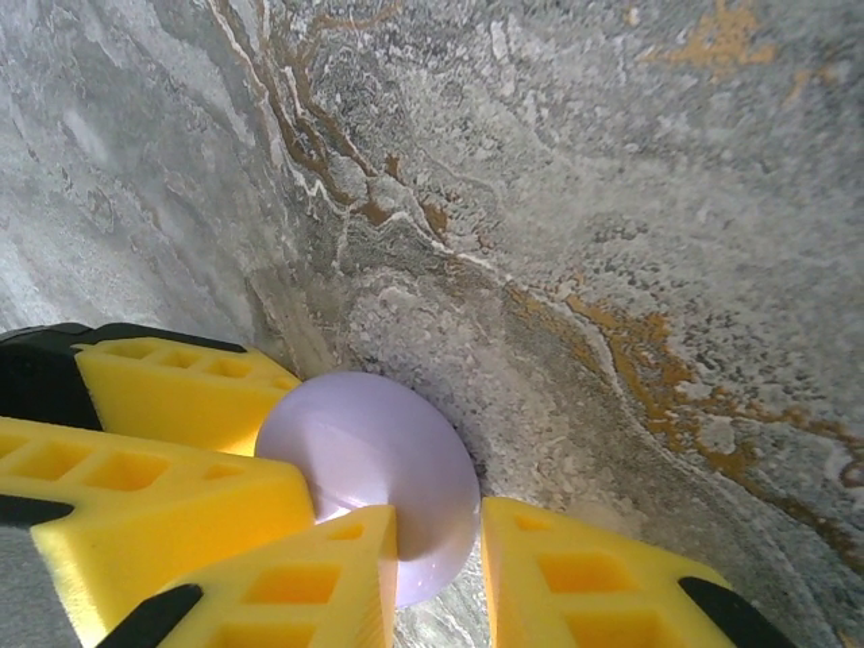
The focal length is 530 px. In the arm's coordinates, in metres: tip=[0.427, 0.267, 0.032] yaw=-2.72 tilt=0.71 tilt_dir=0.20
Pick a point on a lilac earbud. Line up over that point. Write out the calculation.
Lilac earbud: pixel (367, 442)
Going straight down, the gripper lands at: (443, 521)
Offset right in the image ≈ -0.015 m
Offset up in the image ≈ 0.012 m
Image right, in the arm's axes = (cos(yaw), sin(yaw)) = (cos(-2.72), sin(-2.72)) = (-0.912, -0.409)
Image up, in the arm's axes = (-sin(yaw), cos(yaw)) = (0.409, -0.912)
Move = offset right × image right + offset up × image up = -0.015 × (-0.912, -0.409) + 0.012 × (0.409, -0.912) = (0.019, -0.005) m
Goal = tip + move = (0.427, 0.267) + (0.019, -0.005) = (0.446, 0.262) m
Distance to move = √(0.019² + (-0.005)²) = 0.01965 m
Lined up already (within 0.02 m)? 0.01965 < 0.02, so yes
